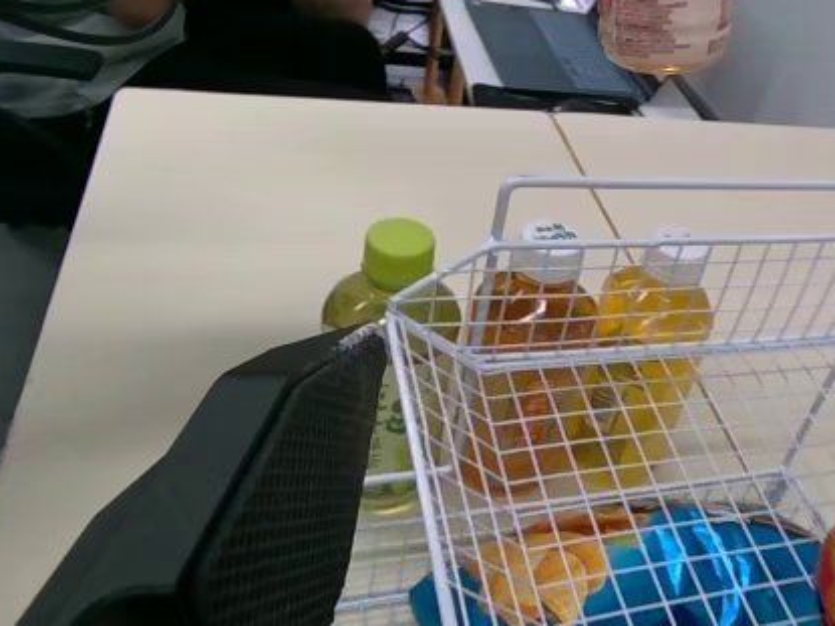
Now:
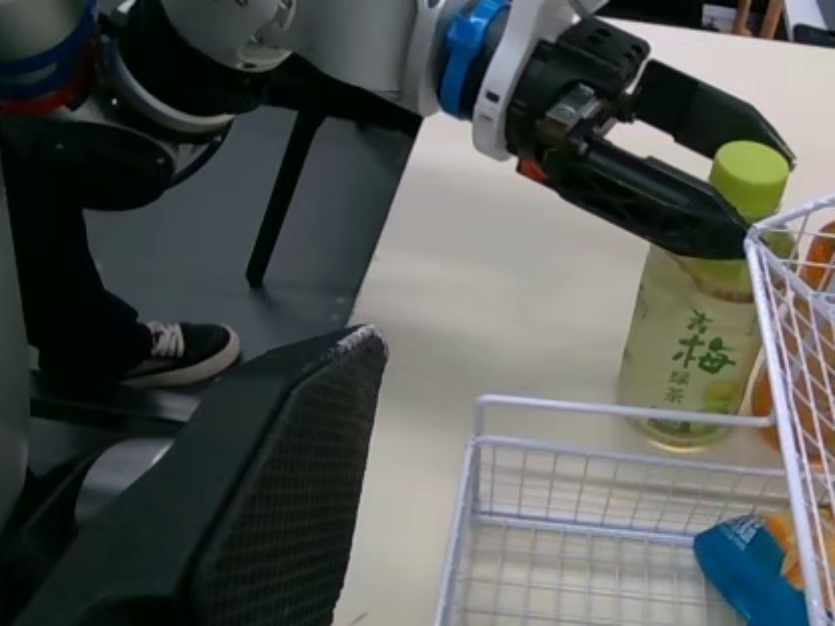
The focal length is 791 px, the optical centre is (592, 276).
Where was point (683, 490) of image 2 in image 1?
[392, 550]
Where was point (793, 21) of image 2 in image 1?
[471, 81]
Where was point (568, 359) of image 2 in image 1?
hidden
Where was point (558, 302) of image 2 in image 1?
hidden
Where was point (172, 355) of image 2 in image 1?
out of view
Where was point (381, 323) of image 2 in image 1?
[41, 450]
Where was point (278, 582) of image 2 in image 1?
on the gripper
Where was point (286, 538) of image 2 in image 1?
on the gripper
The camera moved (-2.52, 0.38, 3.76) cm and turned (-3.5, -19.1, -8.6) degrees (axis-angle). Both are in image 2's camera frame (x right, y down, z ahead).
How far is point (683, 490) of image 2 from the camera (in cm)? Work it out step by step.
In image 1: (392, 550)
Lens distortion: small
Corrected for the turn = (392, 550) rotated by (3.5, 19.1, 8.6) degrees = (627, 477)
Parallax in x = 627 − 683 = -56 px
Pixels from centre = 627 − 592 = 35 px
Depth = (focal length × move right − pixels from centre × move ahead) / parallax = (791 × (-2.52) − 35 × 3.76) / (-56) = (-1993.32 − 131.6) / (-56) = -2124.92 / (-56) = 37.9 cm
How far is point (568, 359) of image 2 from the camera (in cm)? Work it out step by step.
In image 1: hidden, so can't triangulate
Depth by eye ≈ 42.5 cm
